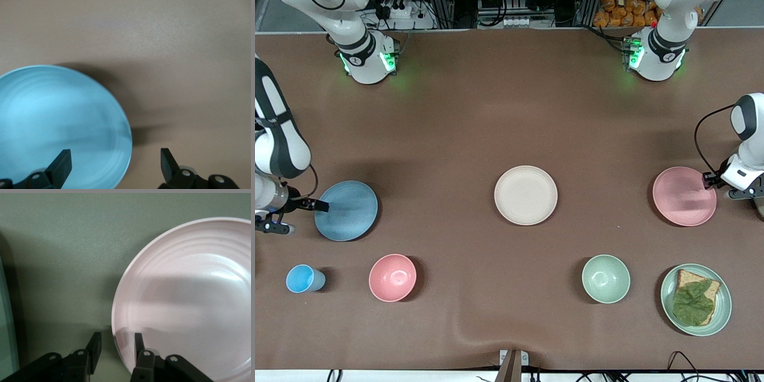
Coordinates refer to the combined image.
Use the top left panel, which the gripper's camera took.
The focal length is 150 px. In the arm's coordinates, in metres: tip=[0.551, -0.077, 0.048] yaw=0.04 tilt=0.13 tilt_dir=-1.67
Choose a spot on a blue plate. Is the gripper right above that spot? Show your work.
Blue plate: at (58, 126)
Spot straight below the gripper: (118, 132)
Offset right in the image ≈ -0.082 m
Offset up in the image ≈ 0.007 m
Image right, in the arm's axes = (cos(yaw), sin(yaw)) = (cos(0.04), sin(0.04)) = (0.999, 0.040)
Image up, in the arm's axes = (-sin(yaw), cos(yaw)) = (-0.040, 0.999)
Move = offset right × image right + offset up × image up = -0.082 × (0.999, 0.040) + 0.007 × (-0.040, 0.999) = (-0.082, 0.004) m
Goal = tip + move = (0.551, -0.077) + (-0.082, 0.004) = (0.469, -0.073) m
Length of the move = √((-0.082)² + 0.004²) = 0.082 m
Lined up (within 0.02 m)? 0.082 ≥ 0.02, so no
